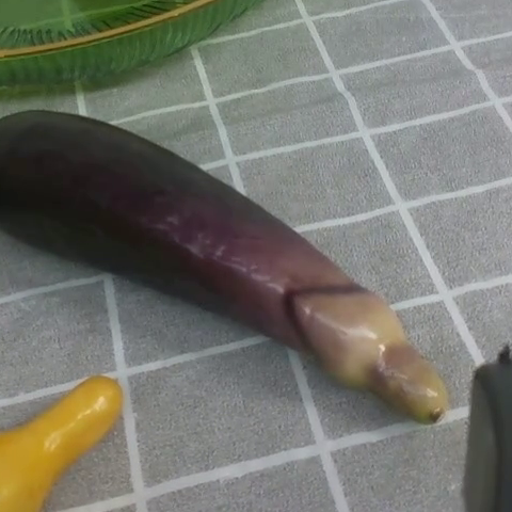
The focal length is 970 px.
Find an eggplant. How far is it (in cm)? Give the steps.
Pixel: (74, 185)
Edges: (196, 306), (246, 196)
Size in pixels = sqrt((246 - 196)^2 + (306 - 196)^2) = 121 px
True size: about 3.4 cm
Distance from the camera = focal length * true size / size in pixels = 970 * 3.4 / 121 = 27.3 cm
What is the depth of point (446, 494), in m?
0.233
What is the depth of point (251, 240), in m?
0.259
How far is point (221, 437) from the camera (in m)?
0.253
